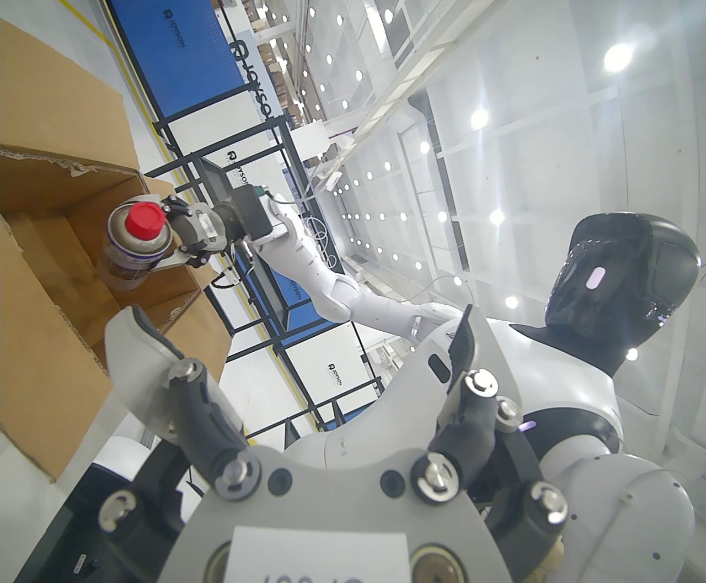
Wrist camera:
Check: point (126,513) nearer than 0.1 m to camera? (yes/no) Yes.
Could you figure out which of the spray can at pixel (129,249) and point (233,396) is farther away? Point (233,396).
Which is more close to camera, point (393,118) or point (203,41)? Point (203,41).
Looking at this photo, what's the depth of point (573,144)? About 3.95 m.
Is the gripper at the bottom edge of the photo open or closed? It is open.
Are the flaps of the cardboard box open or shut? The flaps of the cardboard box are open.
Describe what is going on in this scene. A white humanoid robot with a glossy black head is holding a can with a red cap over an open cardboard box. The view comes from its other arm, whose gripper is in the foreground. Behind it is a bright indoor space with many ceiling lights, black frames, and blue and white panels.
